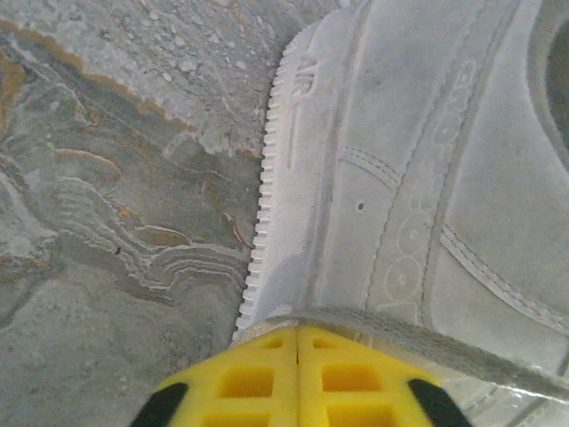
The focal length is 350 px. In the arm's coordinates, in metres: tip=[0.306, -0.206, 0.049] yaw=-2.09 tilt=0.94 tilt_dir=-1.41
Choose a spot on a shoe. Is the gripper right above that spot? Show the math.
Shoe: at (413, 202)
Going straight down, the gripper lands at: (218, 325)
Gap right in the image ≈ 0.014 m
Gap up in the image ≈ 0.037 m
Image right, in the arm's axes = (cos(yaw), sin(yaw)) = (cos(-2.09), sin(-2.09)) = (-0.496, -0.868)
Image up, in the arm's axes = (-sin(yaw), cos(yaw)) = (0.868, -0.496)
Move = gap right * image right + gap up * image up = 0.014 * (-0.496, -0.868) + 0.037 * (0.868, -0.496) = (0.025, -0.031) m
New position = tip + move = (0.306, -0.206) + (0.025, -0.031) = (0.331, -0.237) m
Length of the move = sqrt(0.025^2 + (-0.031)^2) = 0.040 m
Lined up (within 0.02 m)? 0.040 >= 0.02, so no
